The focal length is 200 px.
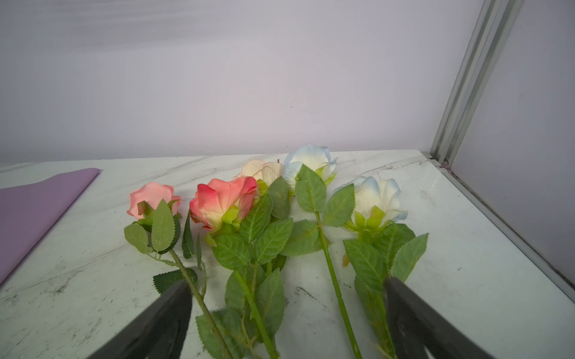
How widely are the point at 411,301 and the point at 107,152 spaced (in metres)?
0.586

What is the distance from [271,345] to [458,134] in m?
0.446

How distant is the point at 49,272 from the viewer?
226mm

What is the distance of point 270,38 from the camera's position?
331mm

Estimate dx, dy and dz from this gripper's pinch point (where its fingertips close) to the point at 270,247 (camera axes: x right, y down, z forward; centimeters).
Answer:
(-1.1, 1.2, 9.0)

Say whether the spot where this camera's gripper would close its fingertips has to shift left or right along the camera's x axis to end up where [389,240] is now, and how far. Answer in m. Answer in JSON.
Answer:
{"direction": "right", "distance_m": 0.100}

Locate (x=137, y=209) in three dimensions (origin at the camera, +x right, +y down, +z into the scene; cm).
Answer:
(-16.5, 3.8, 22.7)

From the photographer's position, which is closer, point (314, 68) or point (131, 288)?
point (131, 288)

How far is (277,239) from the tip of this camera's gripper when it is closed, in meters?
0.092

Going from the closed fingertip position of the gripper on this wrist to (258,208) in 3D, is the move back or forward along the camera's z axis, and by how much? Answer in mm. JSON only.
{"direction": "forward", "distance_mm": 109}

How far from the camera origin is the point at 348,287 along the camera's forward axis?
197 millimetres

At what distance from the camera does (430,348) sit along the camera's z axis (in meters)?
0.065

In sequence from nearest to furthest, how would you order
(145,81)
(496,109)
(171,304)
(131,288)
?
(171,304) < (131,288) < (496,109) < (145,81)

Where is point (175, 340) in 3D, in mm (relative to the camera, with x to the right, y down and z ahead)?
(-44, 64, 83)

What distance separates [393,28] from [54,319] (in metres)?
0.532

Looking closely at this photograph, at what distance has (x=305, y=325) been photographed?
6.85 inches

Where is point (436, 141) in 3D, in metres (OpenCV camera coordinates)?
(0.306, -0.062, 0.406)

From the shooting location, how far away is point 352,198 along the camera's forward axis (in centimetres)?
21.2

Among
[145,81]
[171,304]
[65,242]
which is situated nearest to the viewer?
[171,304]

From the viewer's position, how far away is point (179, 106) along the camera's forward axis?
394mm

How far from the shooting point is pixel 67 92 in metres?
0.390

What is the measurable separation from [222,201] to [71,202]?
0.987 ft

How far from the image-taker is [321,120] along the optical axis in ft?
1.307

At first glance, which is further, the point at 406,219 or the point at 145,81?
the point at 145,81

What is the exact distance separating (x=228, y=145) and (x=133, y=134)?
202 millimetres

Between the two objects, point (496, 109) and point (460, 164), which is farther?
point (460, 164)

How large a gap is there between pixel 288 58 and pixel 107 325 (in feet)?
1.281
